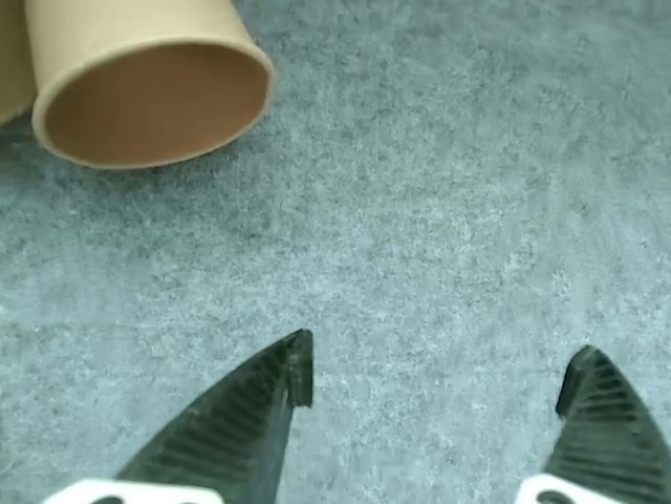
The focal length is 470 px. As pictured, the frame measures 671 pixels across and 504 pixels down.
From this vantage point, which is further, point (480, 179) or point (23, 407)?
point (480, 179)

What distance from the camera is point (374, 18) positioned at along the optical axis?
0.730ft

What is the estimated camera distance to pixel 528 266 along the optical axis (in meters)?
0.221

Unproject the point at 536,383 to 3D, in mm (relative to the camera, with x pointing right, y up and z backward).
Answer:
(85, -59, -213)

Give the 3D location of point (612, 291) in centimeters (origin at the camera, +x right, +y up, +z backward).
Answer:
(12.7, -1.9, -22.6)

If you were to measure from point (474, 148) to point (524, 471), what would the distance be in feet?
0.481

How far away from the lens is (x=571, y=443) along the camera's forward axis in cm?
8.7

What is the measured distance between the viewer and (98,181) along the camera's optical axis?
19.1cm

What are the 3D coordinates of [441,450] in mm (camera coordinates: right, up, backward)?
(41, -84, -202)

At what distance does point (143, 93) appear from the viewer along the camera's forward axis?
178 millimetres

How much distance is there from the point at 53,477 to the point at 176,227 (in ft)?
0.340

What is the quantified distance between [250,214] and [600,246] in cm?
16.6

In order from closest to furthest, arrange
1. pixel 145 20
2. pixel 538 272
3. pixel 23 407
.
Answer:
pixel 145 20 → pixel 23 407 → pixel 538 272

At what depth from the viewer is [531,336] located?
21.6 centimetres

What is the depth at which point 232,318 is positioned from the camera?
0.638 ft

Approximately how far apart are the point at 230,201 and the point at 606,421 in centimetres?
15.7

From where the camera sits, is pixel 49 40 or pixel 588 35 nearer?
pixel 49 40

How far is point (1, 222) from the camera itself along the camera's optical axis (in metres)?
0.183

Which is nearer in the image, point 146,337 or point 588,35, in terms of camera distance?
point 146,337

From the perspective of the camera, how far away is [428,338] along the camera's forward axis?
0.682 ft

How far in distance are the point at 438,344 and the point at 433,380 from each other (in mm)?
15

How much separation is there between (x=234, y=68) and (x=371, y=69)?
74 mm

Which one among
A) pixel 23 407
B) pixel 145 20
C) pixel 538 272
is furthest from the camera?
pixel 538 272
